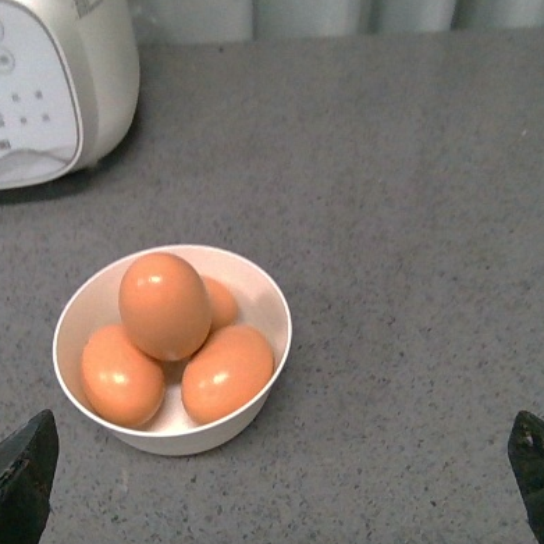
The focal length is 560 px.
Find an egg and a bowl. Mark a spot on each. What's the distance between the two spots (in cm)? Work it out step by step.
Egg: pixel (231, 370), depth: about 26.3 cm
Bowl: pixel (169, 434), depth: about 24.2 cm
Difference in the image plane: about 3.7 cm
Depth difference = 26.3 - 24.2 = 2.1 cm
Total distance = sqrt(difference in the image plane^2 + depth difference^2) = sqrt(3.7^2 + 2.1^2) = 4.3 cm
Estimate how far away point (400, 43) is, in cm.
57.4
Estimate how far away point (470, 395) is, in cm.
29.4
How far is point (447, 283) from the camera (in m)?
0.35
